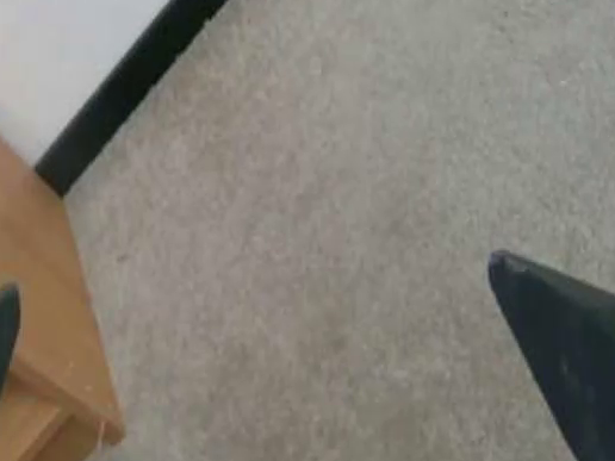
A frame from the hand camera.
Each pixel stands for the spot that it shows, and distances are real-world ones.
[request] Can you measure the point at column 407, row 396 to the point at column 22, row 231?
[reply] The Euclidean distance from the point at column 407, row 396 to the point at column 22, row 231 measures 41.7 centimeters.
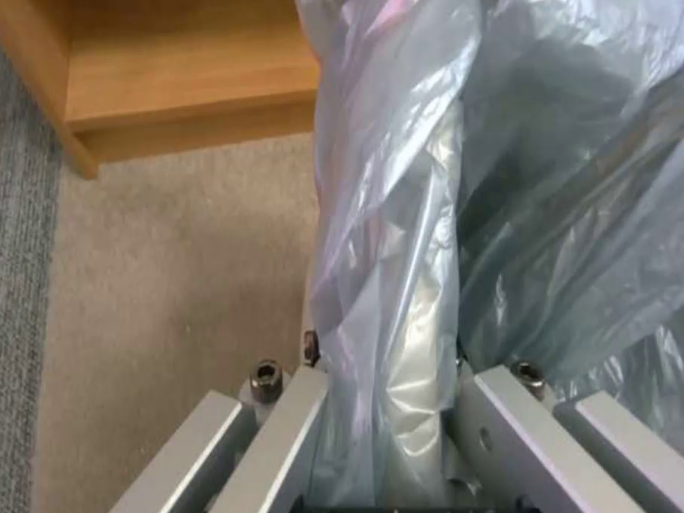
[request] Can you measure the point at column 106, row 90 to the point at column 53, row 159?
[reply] The Euclidean distance from the point at column 106, row 90 to the point at column 53, row 159 measures 11.3 centimeters.
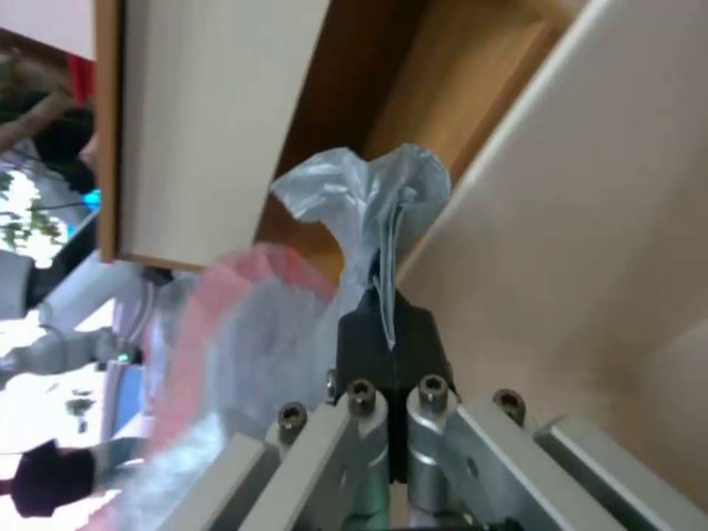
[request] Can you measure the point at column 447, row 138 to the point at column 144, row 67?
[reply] The Euclidean distance from the point at column 447, row 138 to the point at column 144, row 67 measures 35.4 centimeters.
